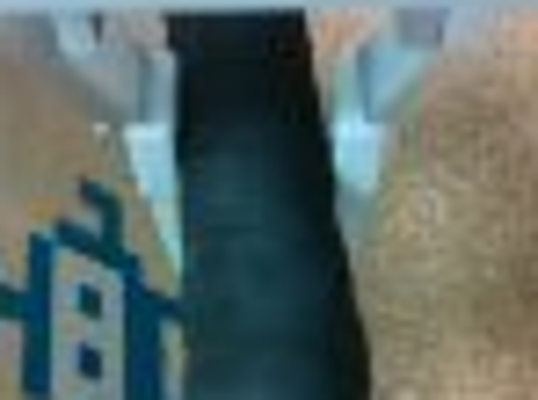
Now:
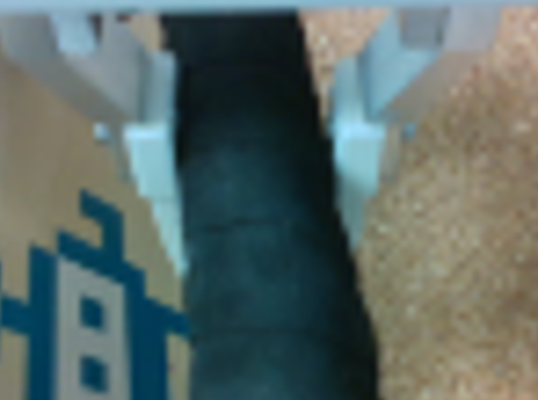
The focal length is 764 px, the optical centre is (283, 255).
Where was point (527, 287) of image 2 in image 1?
out of view
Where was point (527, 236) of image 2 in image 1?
out of view
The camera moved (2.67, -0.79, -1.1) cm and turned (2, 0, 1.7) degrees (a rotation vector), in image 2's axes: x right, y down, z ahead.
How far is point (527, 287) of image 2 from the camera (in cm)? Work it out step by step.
Match in image 1: out of view, so can't triangulate
Depth by eye ≈ 25.9 cm
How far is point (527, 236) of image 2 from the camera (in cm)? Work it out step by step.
Match in image 1: out of view, so can't triangulate
Depth by eye ≈ 26.5 cm
